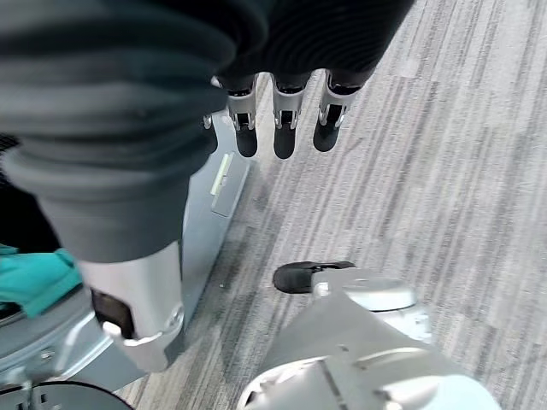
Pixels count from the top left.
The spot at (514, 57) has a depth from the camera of 56 cm.
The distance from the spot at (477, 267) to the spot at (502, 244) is 7 cm.
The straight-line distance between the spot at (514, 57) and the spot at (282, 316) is 74 cm.
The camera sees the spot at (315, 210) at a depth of 61 cm.
